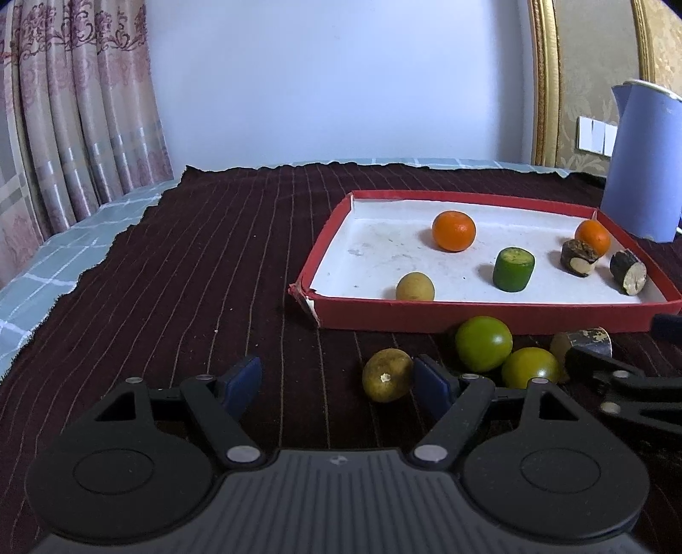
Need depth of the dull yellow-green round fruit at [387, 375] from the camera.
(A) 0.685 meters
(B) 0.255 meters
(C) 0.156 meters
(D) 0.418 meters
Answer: (C) 0.156 meters
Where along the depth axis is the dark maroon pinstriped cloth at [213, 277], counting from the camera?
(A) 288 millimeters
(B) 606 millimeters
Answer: (A) 288 millimeters
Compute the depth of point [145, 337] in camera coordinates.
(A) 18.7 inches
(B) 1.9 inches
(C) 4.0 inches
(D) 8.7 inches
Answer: (D) 8.7 inches
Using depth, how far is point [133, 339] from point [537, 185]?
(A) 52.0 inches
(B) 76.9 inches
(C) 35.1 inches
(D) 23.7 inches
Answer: (D) 23.7 inches
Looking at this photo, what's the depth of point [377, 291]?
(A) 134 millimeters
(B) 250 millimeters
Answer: (B) 250 millimeters
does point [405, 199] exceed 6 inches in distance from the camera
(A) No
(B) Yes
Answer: (B) Yes
